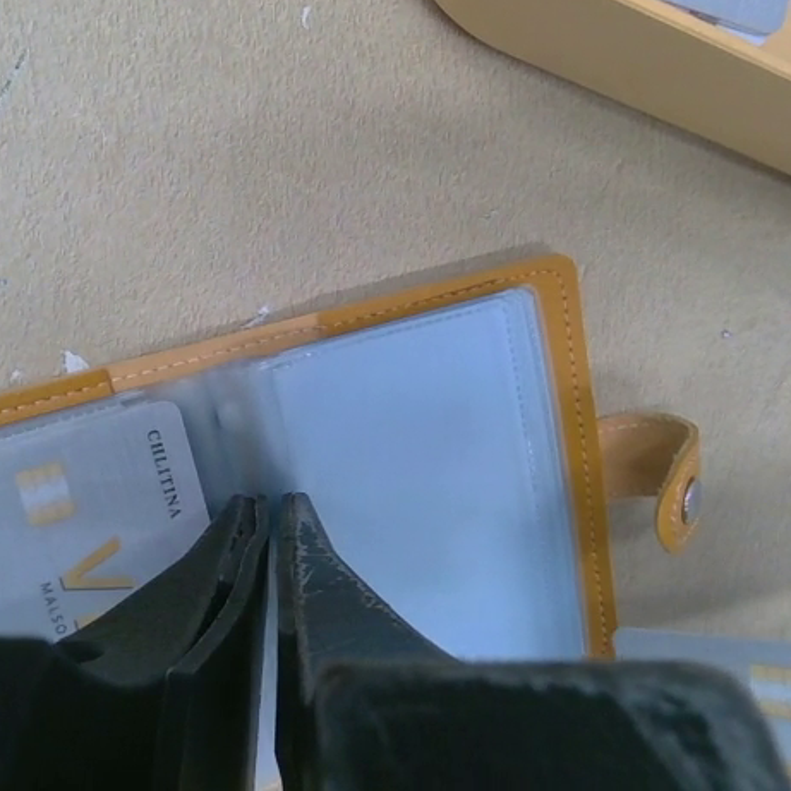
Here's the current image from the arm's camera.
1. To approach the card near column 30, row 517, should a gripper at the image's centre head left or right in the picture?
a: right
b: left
b
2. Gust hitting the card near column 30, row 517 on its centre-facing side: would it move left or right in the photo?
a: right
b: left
b
